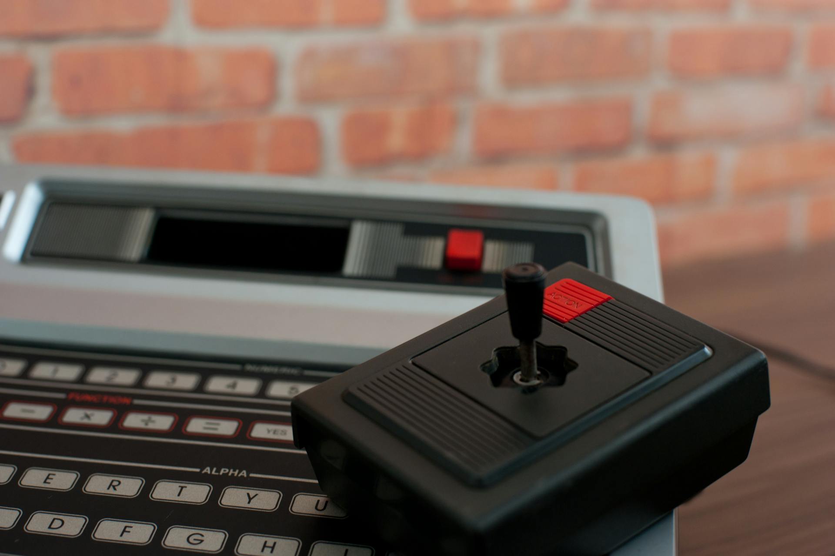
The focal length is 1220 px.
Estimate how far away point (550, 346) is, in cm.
34.1
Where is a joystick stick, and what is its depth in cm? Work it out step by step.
Location: (525, 316)
Edges: (523, 263), (528, 386)
Size in pixels = √((528 - 523)² + (386 - 263)²) = 123 px
Physical size ≈ 3.2 cm
Depth = focal length × physical size / size in pixels = 1220 × 3.2 / 123 = 31.7 cm
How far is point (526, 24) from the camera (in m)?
0.732
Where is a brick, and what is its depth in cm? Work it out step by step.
Location: (185, 147)
Edges: (12, 147), (318, 144)
Size in pixels = √((318 - 12)² + (147 - 144)²) = 306 px
Physical size ≈ 17.3 cm
Depth = focal length × physical size / size in pixels = 1220 × 17.3 / 306 = 69.0 cm
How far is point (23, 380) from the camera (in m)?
0.404
